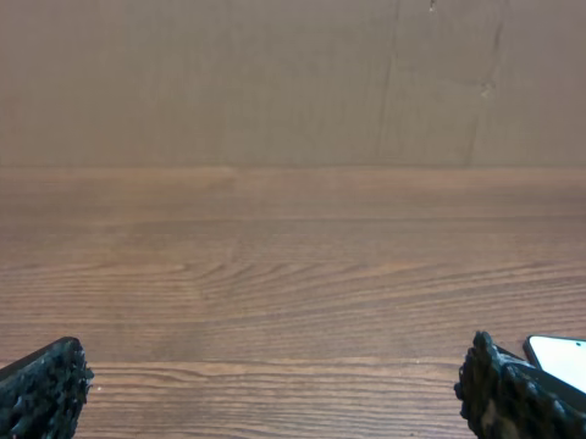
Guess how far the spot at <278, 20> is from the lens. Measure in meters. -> 0.522 meters, roughly.
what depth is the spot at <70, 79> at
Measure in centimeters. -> I'd estimate 55.0 centimeters.
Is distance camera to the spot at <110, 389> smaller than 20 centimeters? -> No
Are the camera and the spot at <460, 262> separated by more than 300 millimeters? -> Yes
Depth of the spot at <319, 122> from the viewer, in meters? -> Its depth is about 0.590 meters.
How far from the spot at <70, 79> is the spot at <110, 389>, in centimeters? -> Roughly 46.2 centimeters.
